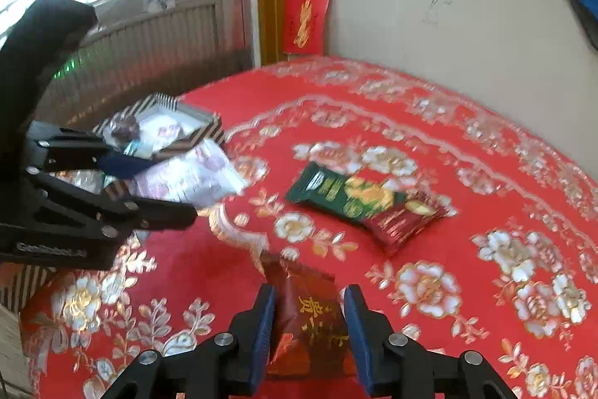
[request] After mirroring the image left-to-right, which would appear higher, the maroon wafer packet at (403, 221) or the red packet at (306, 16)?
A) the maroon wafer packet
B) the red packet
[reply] B
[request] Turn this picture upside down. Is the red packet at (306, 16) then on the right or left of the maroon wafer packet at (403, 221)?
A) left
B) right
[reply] B
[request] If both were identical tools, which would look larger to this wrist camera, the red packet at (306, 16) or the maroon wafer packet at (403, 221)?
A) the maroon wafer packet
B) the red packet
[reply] A
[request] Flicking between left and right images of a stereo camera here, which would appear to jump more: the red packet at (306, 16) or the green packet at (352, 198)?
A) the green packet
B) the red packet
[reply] A
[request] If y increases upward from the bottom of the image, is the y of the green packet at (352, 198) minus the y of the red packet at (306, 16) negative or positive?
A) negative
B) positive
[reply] A
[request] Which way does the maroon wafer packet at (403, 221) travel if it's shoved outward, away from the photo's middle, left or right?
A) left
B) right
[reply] B
